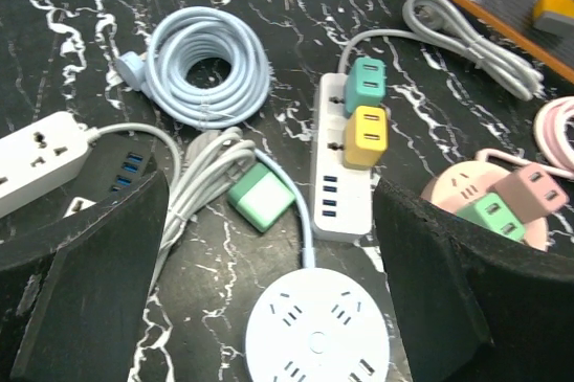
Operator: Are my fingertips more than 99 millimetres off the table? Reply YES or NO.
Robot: YES
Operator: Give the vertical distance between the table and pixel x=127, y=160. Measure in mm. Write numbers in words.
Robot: thirty-one millimetres
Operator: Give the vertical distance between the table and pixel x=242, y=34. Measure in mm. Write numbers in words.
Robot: sixty-two millimetres
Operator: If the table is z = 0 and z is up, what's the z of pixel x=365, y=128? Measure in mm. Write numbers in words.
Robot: seventy-five millimetres
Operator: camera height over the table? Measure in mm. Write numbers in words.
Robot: three hundred fifty-nine millimetres
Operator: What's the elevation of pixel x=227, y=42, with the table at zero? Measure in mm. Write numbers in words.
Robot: forty-two millimetres
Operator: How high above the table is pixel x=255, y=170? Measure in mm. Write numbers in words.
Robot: twenty-seven millimetres
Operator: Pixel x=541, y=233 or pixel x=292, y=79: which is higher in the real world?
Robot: pixel x=541, y=233
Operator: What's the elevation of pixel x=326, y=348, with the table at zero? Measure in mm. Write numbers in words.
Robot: twenty-nine millimetres
